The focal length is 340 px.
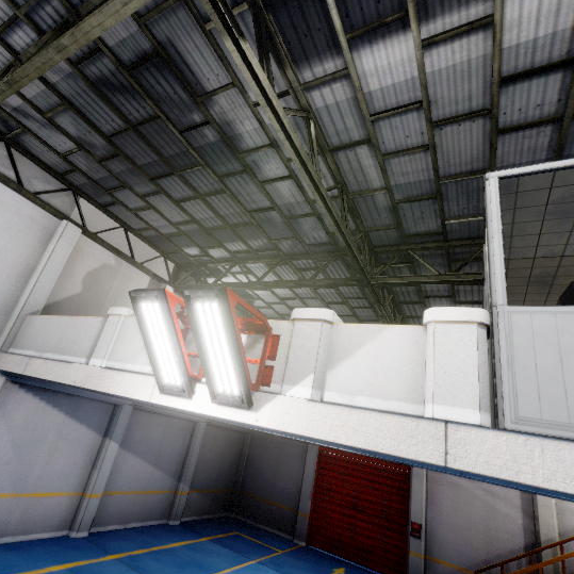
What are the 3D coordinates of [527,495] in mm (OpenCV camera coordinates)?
(8053, 7039, 12009)

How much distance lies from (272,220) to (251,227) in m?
0.80

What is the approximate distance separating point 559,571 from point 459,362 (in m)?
12.5

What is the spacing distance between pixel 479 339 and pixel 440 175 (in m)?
4.66

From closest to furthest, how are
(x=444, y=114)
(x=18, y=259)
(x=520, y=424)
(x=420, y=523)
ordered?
(x=520, y=424)
(x=444, y=114)
(x=18, y=259)
(x=420, y=523)

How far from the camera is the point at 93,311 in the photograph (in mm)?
10144

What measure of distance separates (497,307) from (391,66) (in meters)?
4.01

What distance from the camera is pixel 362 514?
13740 millimetres

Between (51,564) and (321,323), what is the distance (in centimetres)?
893

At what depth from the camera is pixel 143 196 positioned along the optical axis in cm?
951

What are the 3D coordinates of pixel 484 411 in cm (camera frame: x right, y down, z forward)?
(182, 116, 330)

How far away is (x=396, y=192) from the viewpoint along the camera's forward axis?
7.77 m

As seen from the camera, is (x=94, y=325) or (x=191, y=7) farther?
(x=94, y=325)

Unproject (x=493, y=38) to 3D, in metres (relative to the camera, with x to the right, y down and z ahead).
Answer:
(2.75, -3.33, 4.75)

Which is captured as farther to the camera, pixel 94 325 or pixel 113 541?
pixel 113 541

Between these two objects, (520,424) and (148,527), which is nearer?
(520,424)

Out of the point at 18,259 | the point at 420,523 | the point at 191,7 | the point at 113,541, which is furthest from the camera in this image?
the point at 420,523

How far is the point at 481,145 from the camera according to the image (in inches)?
250

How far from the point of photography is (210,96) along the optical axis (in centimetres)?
621

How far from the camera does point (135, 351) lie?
5.79 m

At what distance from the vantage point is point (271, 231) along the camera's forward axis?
33.3 feet

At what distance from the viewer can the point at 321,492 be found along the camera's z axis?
14702mm

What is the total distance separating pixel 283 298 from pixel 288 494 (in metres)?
8.73
